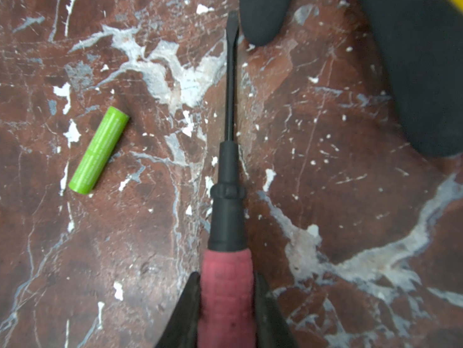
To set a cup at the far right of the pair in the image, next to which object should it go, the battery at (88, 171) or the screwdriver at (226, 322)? The screwdriver
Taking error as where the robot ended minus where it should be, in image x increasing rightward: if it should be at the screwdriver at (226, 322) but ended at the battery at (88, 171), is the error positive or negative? Negative
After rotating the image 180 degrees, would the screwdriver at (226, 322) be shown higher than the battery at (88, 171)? Yes
